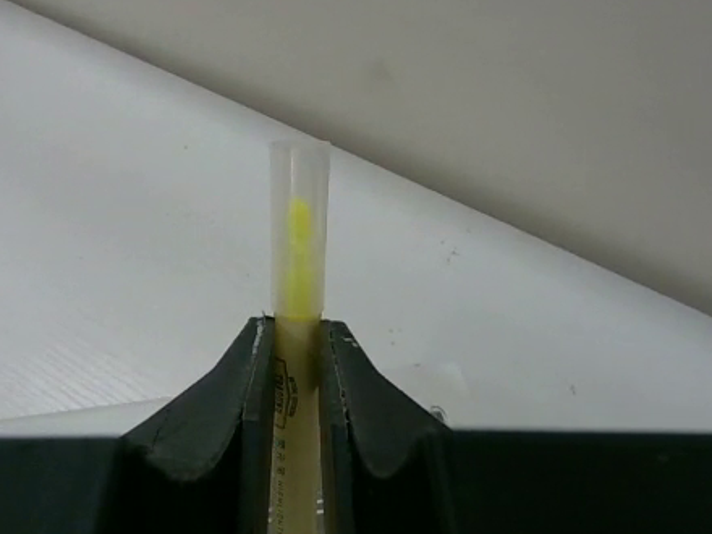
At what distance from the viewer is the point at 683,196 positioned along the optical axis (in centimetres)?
35.2

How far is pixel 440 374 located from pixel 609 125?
15.8 cm

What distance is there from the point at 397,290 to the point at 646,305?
0.475 ft

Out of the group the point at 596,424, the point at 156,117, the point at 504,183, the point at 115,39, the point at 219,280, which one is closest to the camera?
the point at 596,424

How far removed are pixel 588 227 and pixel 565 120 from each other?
73 mm

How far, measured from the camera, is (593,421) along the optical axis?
337 mm

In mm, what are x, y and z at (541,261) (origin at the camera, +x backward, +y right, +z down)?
(-399, 111, -4)

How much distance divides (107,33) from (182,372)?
31.0 cm

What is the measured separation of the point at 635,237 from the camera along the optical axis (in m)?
0.384

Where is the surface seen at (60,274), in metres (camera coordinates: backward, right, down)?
(-0.355, -0.171, 0.004)

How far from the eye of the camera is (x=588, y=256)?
409mm

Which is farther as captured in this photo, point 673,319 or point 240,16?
point 240,16

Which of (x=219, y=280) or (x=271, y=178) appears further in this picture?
(x=271, y=178)

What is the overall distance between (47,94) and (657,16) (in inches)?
15.59

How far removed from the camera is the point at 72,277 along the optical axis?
354mm

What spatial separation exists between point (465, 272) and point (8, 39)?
1.333 ft

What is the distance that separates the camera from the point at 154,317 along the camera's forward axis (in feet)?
1.131

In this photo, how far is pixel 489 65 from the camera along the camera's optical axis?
0.353m

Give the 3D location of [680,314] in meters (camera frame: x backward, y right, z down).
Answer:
(-0.384, 0.185, 0.027)

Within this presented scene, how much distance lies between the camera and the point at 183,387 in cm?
32.2

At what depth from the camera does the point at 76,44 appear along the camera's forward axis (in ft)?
1.607

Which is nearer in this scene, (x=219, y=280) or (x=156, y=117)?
(x=219, y=280)

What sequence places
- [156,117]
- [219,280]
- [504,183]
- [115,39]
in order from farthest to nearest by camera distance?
1. [115,39]
2. [156,117]
3. [504,183]
4. [219,280]
